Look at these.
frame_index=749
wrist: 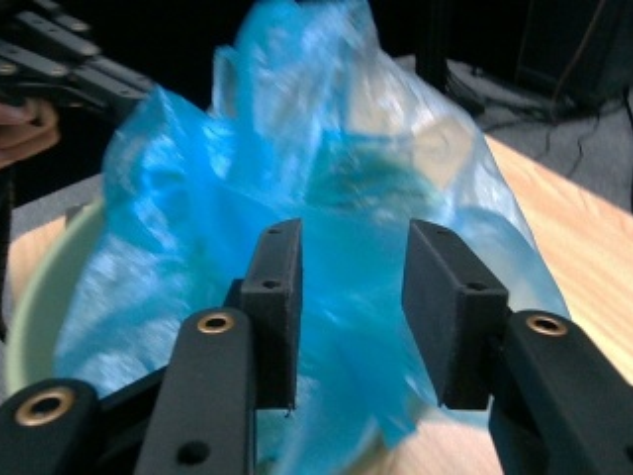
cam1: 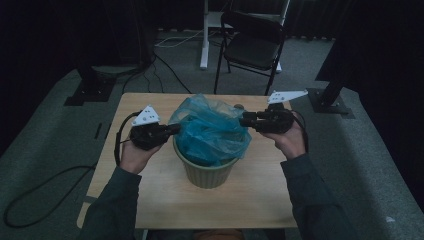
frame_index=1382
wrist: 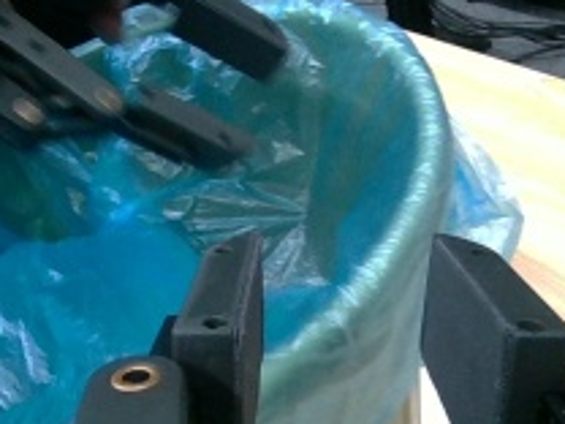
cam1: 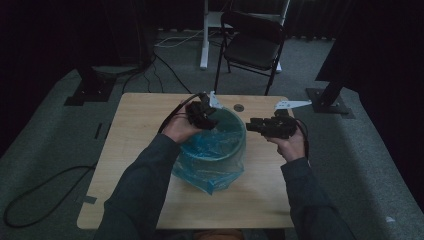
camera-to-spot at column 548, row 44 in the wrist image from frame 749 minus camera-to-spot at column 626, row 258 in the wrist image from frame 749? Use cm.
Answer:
Roughly 105 centimeters farther from the camera.
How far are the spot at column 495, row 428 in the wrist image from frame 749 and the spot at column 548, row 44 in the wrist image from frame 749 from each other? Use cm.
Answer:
They're about 173 centimeters apart.
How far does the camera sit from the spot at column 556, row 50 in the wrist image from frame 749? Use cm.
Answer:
That's 145 centimeters.
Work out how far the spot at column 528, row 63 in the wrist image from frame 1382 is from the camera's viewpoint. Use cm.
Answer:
That's 155 centimeters.
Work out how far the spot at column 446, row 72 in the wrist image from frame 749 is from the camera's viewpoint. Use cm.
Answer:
Depth: 156 centimeters.
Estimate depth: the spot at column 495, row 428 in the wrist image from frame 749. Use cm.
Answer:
About 7 centimeters.
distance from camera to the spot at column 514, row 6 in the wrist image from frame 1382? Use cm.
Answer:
Looks like 167 centimeters.
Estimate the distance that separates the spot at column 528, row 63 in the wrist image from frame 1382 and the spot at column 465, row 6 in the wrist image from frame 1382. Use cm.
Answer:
Somewhere around 29 centimeters.
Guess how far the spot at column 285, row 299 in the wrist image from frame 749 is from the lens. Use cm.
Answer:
It's roughly 7 centimeters from the lens.
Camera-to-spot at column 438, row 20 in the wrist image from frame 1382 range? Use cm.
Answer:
168 centimeters, roughly.
